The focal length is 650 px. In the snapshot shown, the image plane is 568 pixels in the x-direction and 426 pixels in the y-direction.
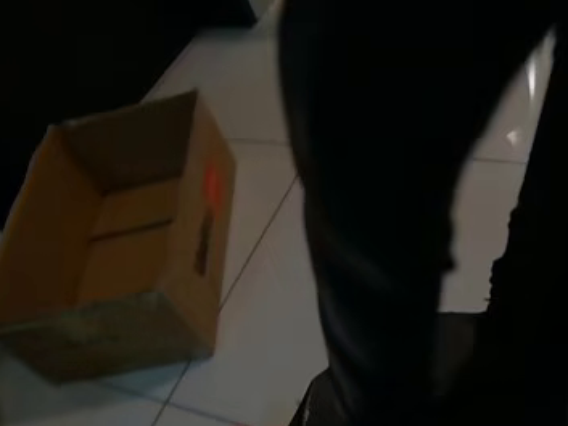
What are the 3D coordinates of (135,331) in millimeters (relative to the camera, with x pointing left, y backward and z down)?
(213, -968, 175)

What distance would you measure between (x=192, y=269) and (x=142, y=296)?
0.408 ft

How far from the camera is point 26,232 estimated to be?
3.684ft

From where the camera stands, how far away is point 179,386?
100.6cm

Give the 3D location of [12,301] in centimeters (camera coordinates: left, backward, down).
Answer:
(41.3, -104.8, 13.8)

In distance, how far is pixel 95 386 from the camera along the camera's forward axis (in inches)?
41.72

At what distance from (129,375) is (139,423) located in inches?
3.63

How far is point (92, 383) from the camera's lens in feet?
3.501

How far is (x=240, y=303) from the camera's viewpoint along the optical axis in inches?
42.46

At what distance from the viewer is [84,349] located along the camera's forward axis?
1.004 meters

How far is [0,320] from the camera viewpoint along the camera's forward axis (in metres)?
0.967

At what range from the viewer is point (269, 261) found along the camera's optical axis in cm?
111.7

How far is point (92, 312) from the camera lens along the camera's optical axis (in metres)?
0.929

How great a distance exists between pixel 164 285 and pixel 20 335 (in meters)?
0.233

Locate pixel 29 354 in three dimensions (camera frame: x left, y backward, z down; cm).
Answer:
(37.6, -101.1, 21.4)

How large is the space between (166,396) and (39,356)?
0.197 metres
